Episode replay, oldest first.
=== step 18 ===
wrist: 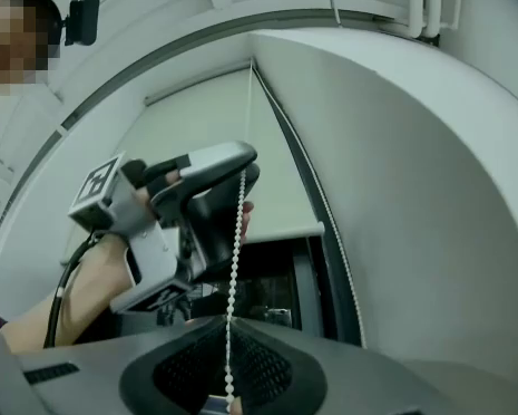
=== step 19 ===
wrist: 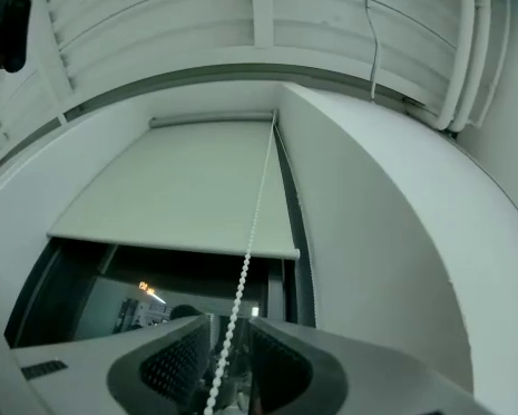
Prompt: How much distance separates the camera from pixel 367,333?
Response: 13.5 cm

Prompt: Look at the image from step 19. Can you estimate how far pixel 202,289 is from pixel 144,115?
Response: 106.2 cm

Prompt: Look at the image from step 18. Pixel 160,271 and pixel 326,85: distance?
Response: 31.3 cm

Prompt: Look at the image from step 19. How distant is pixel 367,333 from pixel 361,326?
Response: 1.3 cm

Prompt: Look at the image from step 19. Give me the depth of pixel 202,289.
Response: 31.5 cm

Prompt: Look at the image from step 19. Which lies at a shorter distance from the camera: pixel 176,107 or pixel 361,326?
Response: pixel 361,326

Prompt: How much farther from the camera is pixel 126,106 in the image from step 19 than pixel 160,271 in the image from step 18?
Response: 55.3 cm

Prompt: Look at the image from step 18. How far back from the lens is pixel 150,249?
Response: 12.3 cm

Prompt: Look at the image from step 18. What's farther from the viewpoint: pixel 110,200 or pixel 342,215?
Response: pixel 342,215

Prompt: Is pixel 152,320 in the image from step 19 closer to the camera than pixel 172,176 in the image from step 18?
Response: nope

